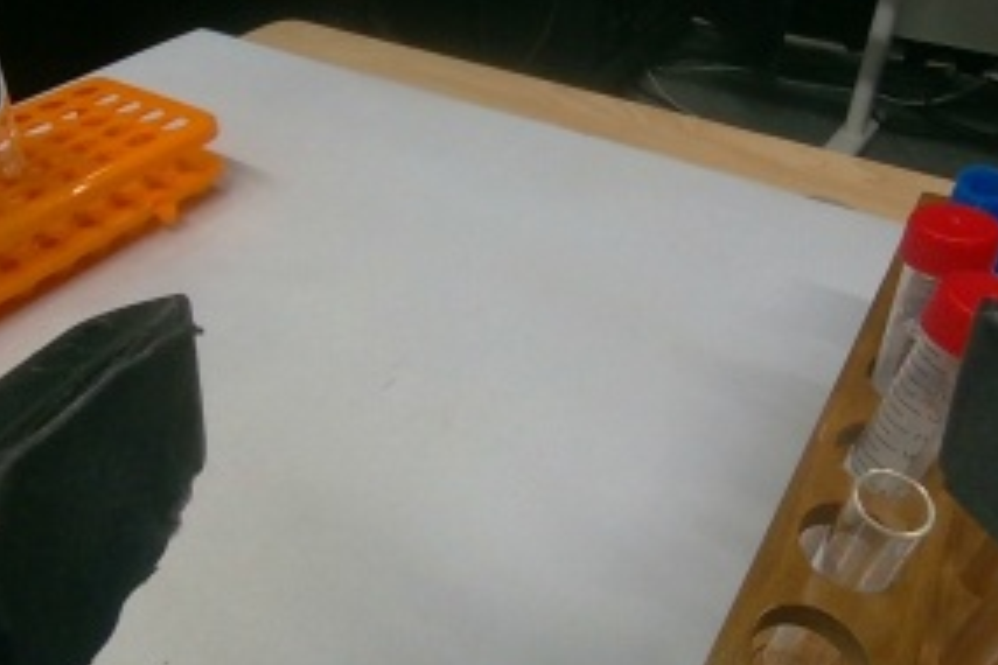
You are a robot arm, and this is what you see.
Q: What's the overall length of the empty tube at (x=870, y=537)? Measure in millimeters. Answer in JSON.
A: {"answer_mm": 28}
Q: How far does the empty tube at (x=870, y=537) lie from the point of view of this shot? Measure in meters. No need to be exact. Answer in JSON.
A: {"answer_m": 0.15}
